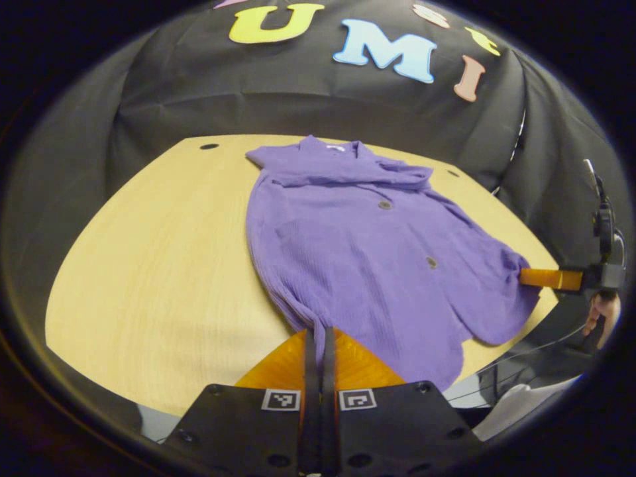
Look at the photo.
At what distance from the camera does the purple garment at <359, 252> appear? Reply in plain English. The camera sees the purple garment at <359, 252> at a depth of 25.2 cm.
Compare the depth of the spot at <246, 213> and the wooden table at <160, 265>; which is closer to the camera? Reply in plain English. Between the spot at <246, 213> and the wooden table at <160, 265>, the one closer to the camera is the wooden table at <160, 265>.
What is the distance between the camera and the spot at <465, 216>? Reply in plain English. In camera coordinates, the spot at <465, 216> has a depth of 36.3 cm.
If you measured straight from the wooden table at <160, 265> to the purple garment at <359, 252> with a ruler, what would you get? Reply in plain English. Measured point to point, the wooden table at <160, 265> and the purple garment at <359, 252> are 25.2 cm apart.
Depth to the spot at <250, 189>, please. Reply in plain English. The depth of the spot at <250, 189> is 36.4 cm.
